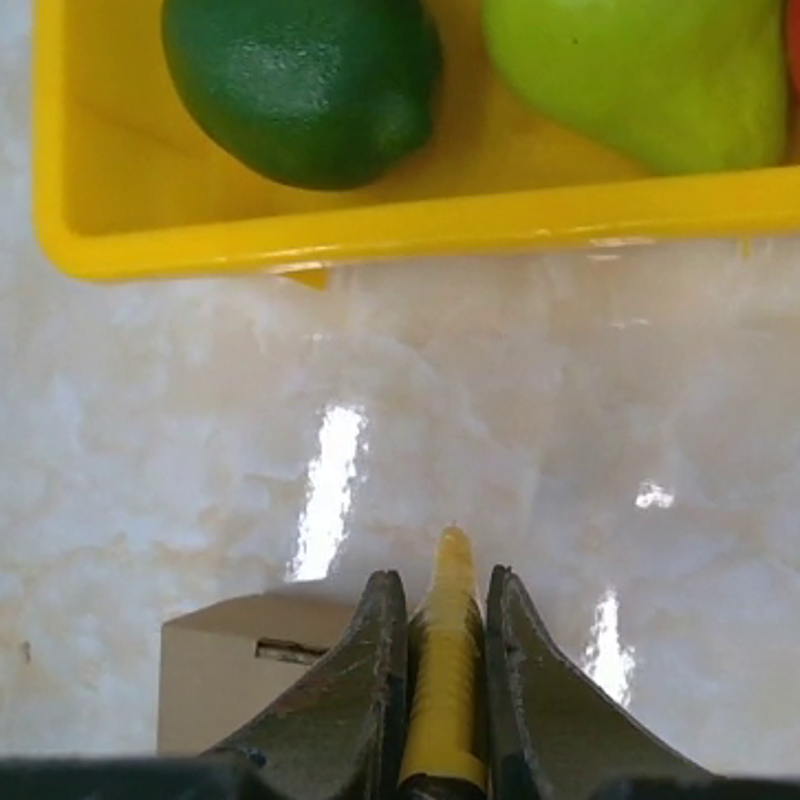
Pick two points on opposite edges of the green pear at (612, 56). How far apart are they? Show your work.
Physical size ~ 6.9 cm
Edge pixels: (490, 56), (783, 56)
Size in the image = 783 - 490 = 293 px
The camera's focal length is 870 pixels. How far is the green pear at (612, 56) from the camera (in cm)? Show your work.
Depth = focal length * physical size / size in the image = 870 * 6.9 / 293 = 20.5 cm
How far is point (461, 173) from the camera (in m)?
0.257
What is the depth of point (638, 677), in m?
0.248
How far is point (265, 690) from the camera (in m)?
0.224
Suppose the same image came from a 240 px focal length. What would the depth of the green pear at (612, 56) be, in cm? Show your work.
Depth = focal length * physical size / size in the image = 240 * 6.9 / 293 = 5.7 cm
